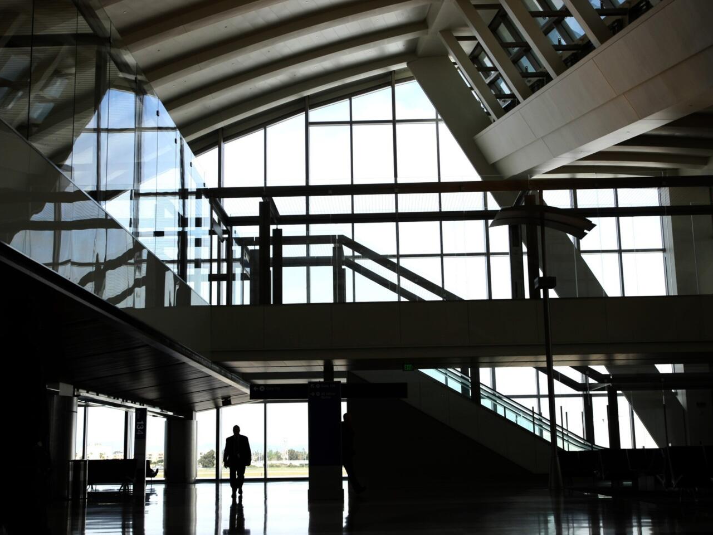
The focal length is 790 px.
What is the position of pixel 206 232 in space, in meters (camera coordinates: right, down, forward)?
(-3.57, -0.83, 18.87)

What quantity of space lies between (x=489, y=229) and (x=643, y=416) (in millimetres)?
5969

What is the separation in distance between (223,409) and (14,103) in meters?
28.6

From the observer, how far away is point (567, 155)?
1133 inches

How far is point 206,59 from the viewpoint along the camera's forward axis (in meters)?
28.6

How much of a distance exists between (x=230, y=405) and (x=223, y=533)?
23.8 m

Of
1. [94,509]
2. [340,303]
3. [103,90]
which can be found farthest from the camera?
[340,303]

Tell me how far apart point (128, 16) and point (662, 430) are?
1917cm

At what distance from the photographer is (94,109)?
9.94 meters

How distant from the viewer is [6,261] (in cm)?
674

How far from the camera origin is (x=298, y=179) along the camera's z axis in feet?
118

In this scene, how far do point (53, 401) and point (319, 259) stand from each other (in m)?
7.57

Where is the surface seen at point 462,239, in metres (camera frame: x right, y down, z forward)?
(2.79, -0.74, 20.92)

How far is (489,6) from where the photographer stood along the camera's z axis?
29.1 metres

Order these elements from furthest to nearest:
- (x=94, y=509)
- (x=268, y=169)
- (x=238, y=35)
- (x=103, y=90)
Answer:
(x=268, y=169) → (x=238, y=35) → (x=94, y=509) → (x=103, y=90)

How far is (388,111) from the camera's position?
122 feet

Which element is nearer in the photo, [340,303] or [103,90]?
[103,90]

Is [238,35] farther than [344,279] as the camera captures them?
Yes

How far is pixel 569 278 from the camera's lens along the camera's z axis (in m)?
20.6

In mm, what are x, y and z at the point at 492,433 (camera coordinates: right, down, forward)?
(4007, 4892, 23401)

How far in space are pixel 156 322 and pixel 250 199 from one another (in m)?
9.01

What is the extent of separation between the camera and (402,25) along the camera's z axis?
1310 inches
